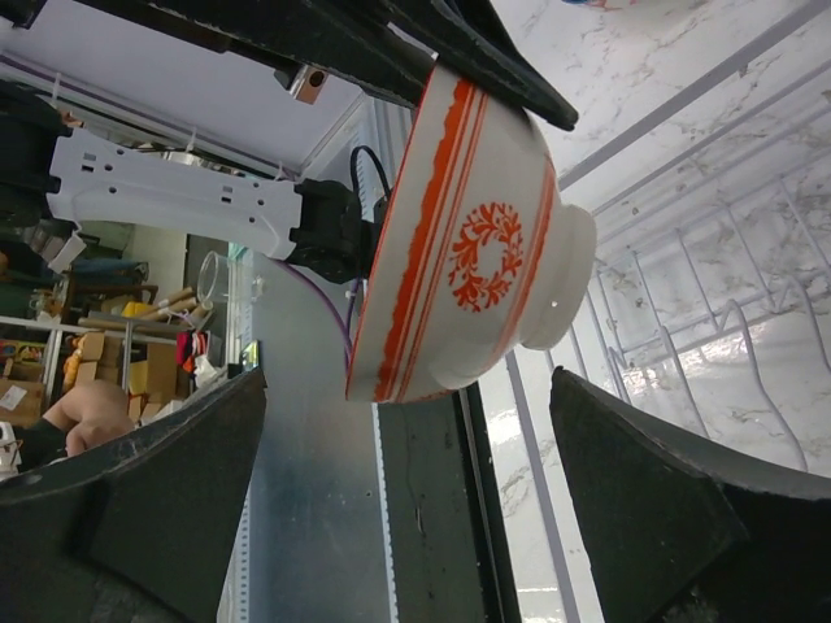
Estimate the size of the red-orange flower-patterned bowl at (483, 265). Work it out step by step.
Real size ≈ 8.0 cm
Opposite edges: (446, 392), (526, 114)
Apparent size = √((526 - 446)² + (392 - 114)²) = 289 px
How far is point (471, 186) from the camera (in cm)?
12.1
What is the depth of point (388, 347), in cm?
12.8
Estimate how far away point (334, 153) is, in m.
0.784
